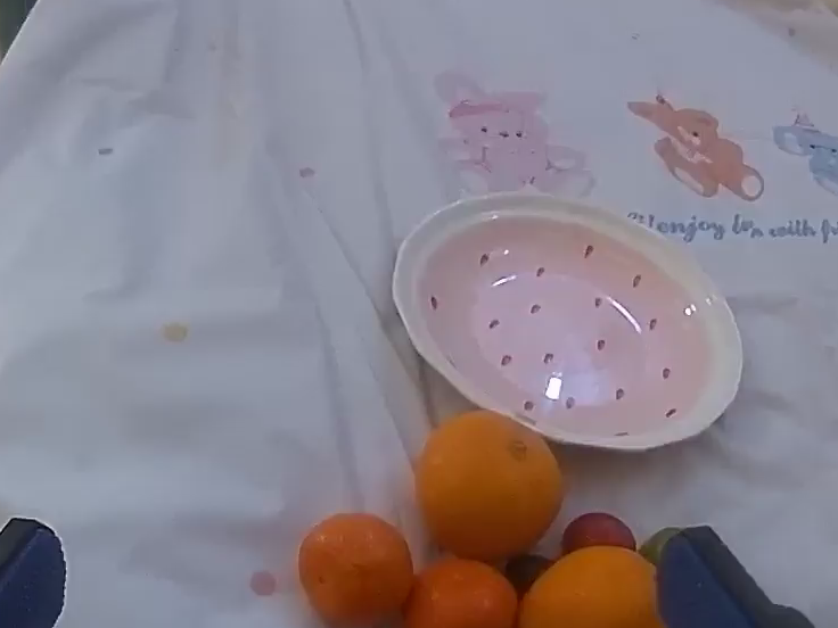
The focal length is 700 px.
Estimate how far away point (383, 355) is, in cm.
34.3
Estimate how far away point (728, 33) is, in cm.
70.9
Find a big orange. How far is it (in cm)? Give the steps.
Location: (490, 484)
Opposite edges: (419, 456), (552, 522)
Size in the image = sqrt((552 - 419)^2 + (522 - 456)^2) = 148 px
Real size ≈ 5.9 cm
Distance from the camera = focal length * real size / size in the image = 700 * 5.9 / 148 = 27.9 cm
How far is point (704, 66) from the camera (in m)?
0.630
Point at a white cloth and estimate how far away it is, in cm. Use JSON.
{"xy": [148, 345], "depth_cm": 31.4}
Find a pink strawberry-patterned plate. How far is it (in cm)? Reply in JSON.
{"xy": [578, 324], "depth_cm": 39.1}
